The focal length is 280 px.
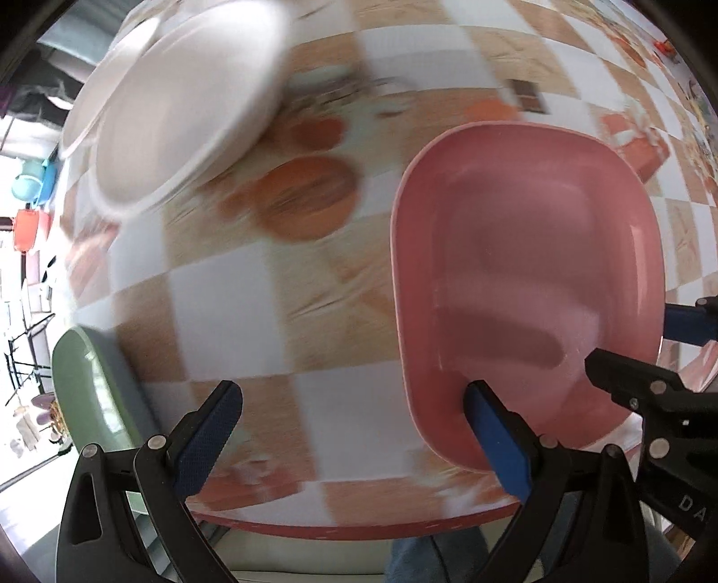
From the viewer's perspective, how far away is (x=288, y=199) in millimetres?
94

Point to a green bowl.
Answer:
(89, 390)

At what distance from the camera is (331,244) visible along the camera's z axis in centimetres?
9.4

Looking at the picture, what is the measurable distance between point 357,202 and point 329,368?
60mm

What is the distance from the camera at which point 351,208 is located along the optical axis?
0.298 feet

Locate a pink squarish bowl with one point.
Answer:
(530, 278)

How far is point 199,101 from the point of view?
89mm

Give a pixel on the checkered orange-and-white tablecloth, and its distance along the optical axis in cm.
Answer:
(278, 314), 10.0 cm

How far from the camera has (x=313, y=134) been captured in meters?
0.09

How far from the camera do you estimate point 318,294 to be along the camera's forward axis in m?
0.10

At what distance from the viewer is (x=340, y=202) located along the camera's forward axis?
91mm

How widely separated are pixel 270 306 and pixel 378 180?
6.0 cm

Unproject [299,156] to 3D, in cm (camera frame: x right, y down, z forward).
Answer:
(-2.0, -5.6, 9.1)

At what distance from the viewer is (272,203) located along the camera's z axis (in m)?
0.10

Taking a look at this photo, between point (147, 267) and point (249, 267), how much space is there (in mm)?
62

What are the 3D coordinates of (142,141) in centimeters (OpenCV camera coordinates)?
(-11.0, -8.6, 9.3)
